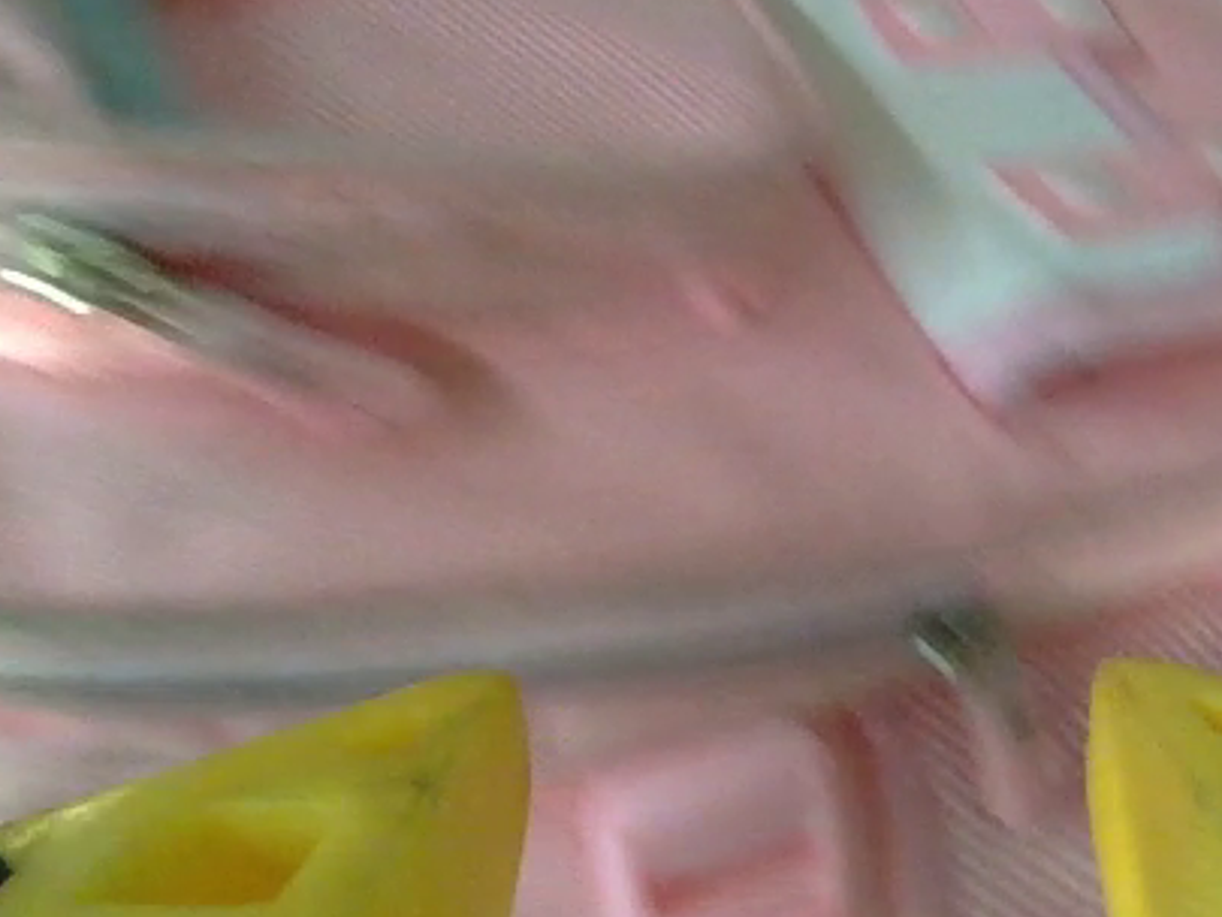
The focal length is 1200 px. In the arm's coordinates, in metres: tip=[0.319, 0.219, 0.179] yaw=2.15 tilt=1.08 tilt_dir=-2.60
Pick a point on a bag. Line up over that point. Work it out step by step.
Bag: at (906, 88)
Spot straight below the gripper: (763, 907)
Error right in the image ≈ 0.029 m
Error up in the image ≈ 0.149 m
Image right, in the arm's axes = (cos(yaw), sin(yaw)) = (cos(2.15), sin(2.15)) = (-0.547, 0.837)
Image up, in the arm's axes = (-sin(yaw), cos(yaw)) = (-0.837, -0.547)
Move = error right × image right + error up × image up = 0.029 × (-0.547, 0.837) + 0.149 × (-0.837, -0.547) = (-0.141, -0.057) m
Goal = tip + move = (0.319, 0.219) + (-0.141, -0.057) = (0.178, 0.162) m
Length of the move = √((-0.141)² + (-0.057)²) = 0.152 m
Already lined up (within 0.02 m)? 0.152 ≥ 0.02, so no
